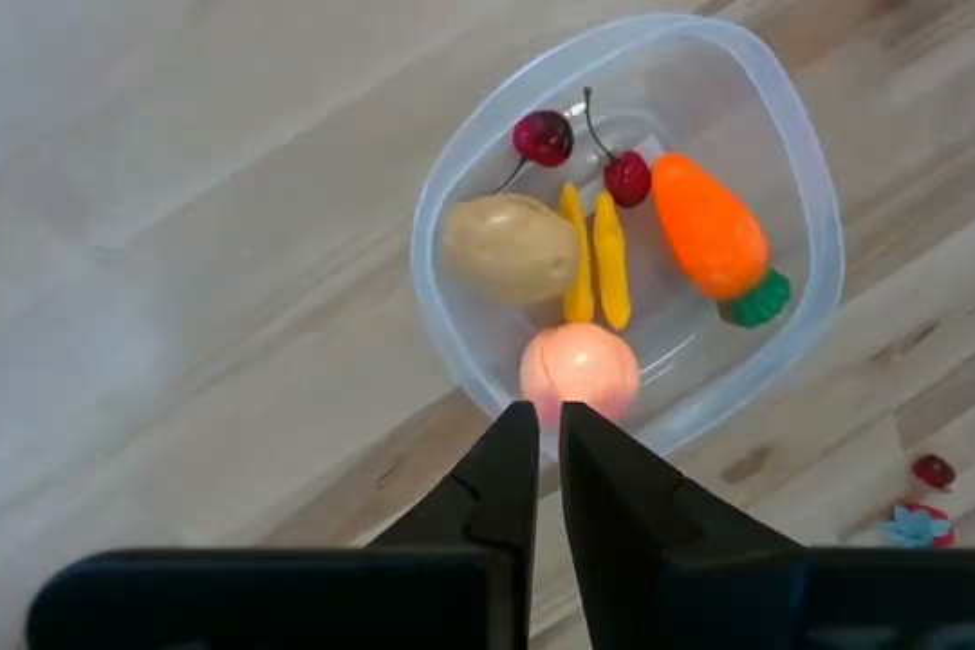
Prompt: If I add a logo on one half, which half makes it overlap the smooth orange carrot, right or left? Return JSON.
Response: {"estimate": "right"}

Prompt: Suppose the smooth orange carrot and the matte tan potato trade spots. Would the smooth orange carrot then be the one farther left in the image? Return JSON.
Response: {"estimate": "yes"}

